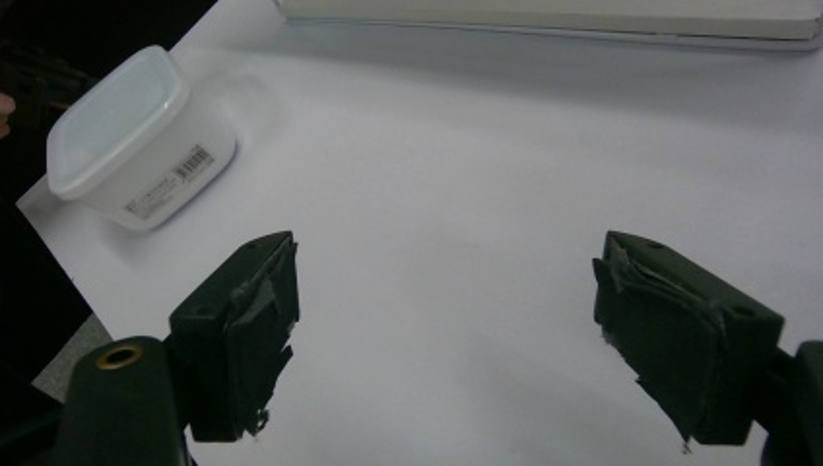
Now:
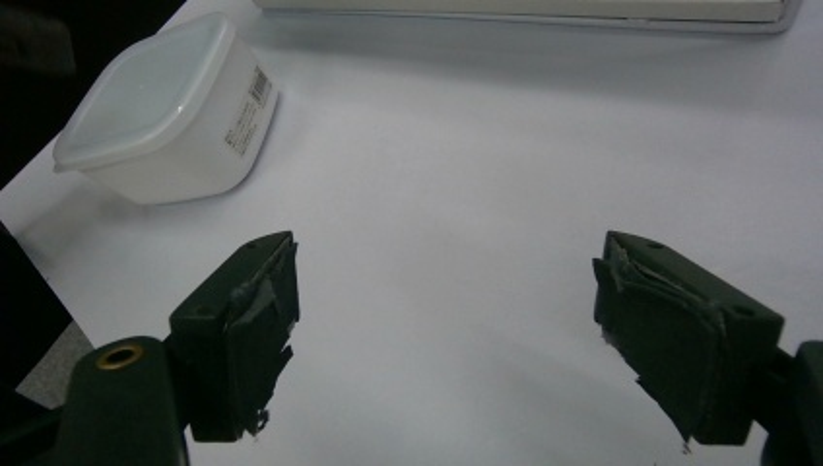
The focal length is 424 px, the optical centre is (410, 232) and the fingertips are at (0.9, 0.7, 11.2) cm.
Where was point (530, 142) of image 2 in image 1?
[543, 151]
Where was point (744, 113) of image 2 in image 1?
[775, 130]
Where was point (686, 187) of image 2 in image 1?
[710, 199]
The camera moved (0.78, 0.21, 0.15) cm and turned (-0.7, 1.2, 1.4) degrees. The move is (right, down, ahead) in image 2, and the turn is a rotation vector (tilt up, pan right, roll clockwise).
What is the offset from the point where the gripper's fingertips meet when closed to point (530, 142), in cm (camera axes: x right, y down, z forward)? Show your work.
In image 1: (543, 151)
Lens distortion: small
Without the rotation = (543, 151) rotated by (0.7, -1.2, -1.4) degrees = (532, 143)
Disparity in x = 532 − 530 = 2 px, too small to triangulate
Depth ≈ 20.7 cm
Right of the camera = (x − centre x) × depth ÷ focal length = (530 − 410) × 20.7 ÷ 424 = 5.9 cm
Down from the camera = (y − centre y) × depth ÷ focal length = (142 − 232) × 20.7 ÷ 424 = -4.4 cm
Offset = (right, down, depth) − fingertips = (5.9, -4.4, 20.7) − (0.9, 0.7, 11.2) = (5.0, -5.1, 9.5) cm
Between the fingers? no
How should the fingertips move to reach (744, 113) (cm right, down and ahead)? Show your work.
In image 1: (775, 130)
Lens distortion: small, but the parallax is too slight for a reliable depth
Depth ≈ 17.1 cm
Right of the camera ≈ 13.6 cm
Down from the camera ≈ -4.9 cm
Offset = (right, down, depth) − fingertips = (13.6, -4.9, 17.1) − (0.9, 0.7, 11.2) = (12.7, -5.6, 5.9) cm
Between the fingers? no
